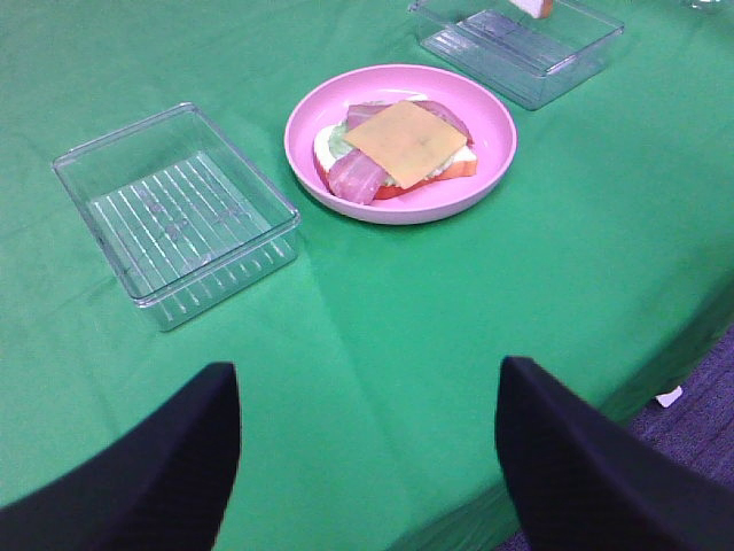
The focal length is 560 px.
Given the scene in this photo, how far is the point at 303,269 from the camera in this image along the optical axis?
0.46 meters

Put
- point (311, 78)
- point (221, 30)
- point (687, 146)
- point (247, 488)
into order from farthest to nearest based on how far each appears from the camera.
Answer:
point (221, 30)
point (311, 78)
point (687, 146)
point (247, 488)

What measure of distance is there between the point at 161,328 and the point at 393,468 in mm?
197

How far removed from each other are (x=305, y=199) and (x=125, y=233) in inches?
6.15

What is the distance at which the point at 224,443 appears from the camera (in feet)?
0.35

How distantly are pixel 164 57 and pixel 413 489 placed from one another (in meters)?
0.56

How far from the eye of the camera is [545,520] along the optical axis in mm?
96

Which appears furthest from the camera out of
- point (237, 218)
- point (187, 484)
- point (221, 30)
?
point (221, 30)

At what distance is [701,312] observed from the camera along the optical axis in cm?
42.6

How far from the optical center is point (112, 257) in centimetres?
42.4

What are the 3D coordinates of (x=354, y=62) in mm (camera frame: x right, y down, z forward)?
(-11, -215, 652)

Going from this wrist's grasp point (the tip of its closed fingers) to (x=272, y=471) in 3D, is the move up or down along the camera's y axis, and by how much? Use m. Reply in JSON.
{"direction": "down", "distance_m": 0.105}

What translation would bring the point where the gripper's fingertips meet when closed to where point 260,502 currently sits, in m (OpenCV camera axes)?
(-0.062, 0.119, 0.220)

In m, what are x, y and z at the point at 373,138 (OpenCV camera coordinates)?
(0.008, -0.100, 0.507)

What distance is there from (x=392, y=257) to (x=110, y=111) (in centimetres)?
36.0

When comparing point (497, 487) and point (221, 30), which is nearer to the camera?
point (497, 487)

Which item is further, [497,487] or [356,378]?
[356,378]

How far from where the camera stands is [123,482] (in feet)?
0.24

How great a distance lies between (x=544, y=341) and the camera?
0.41 metres

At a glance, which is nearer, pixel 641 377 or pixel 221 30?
pixel 641 377

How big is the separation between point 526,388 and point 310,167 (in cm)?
43.4

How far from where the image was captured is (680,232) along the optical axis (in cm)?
46.9

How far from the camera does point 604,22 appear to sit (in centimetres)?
60.7

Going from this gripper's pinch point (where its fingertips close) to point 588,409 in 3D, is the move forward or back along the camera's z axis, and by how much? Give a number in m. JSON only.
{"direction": "back", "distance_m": 0.026}

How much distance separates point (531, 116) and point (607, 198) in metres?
0.13

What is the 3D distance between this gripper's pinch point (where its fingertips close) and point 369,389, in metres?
0.27

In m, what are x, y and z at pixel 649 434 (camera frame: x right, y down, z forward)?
(0.532, 0.344, 1.067)
